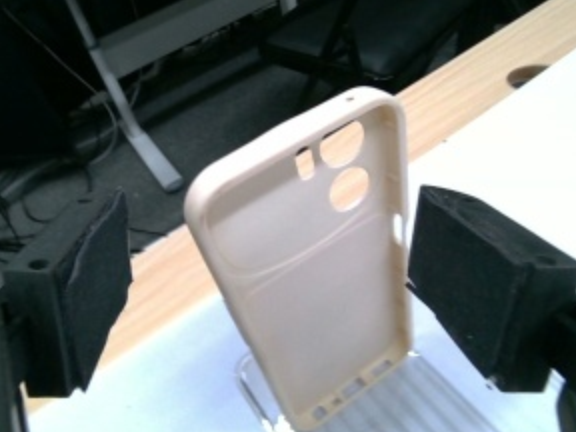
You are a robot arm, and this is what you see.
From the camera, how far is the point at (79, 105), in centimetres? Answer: Close to 159.7 cm.
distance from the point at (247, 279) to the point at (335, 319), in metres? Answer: My estimate is 0.062 m.
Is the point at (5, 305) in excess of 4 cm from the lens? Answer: Yes.
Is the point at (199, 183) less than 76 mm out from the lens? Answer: No.
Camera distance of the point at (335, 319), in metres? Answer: Looks like 0.204 m.
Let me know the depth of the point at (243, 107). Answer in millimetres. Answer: Depth: 1607 mm.
